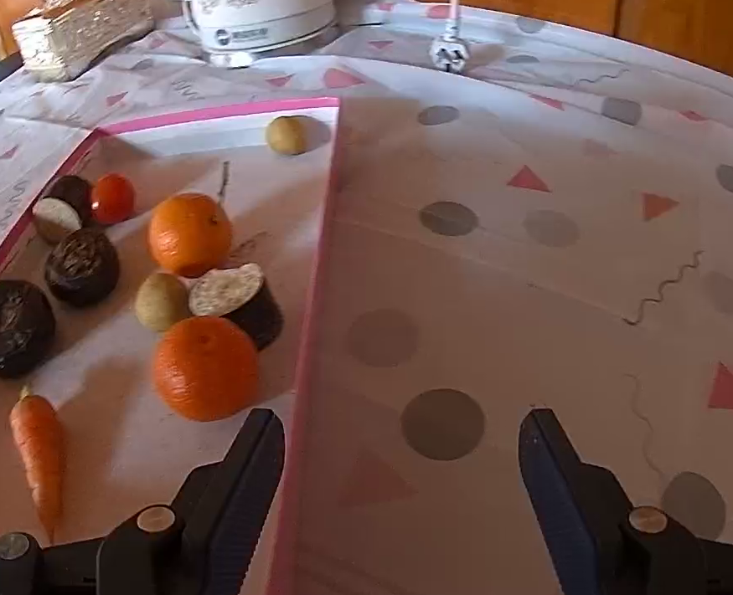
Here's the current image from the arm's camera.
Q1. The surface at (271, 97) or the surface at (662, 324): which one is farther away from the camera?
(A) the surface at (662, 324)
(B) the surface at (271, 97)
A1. (B)

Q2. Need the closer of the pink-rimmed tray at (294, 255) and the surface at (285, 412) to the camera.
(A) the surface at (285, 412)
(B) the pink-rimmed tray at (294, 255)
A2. (A)

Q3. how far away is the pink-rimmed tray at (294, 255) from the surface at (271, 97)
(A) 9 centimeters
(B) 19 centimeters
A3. (B)

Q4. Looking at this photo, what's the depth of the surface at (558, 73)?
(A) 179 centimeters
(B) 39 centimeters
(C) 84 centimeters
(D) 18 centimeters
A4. (B)

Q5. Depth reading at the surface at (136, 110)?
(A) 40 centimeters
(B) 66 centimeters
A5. (A)

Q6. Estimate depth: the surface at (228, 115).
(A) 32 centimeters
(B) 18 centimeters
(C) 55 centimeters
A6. (A)

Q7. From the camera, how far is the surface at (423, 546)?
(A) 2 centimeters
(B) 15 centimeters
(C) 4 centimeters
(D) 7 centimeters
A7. (B)

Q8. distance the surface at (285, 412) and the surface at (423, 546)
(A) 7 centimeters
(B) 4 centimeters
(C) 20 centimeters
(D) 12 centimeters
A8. (A)

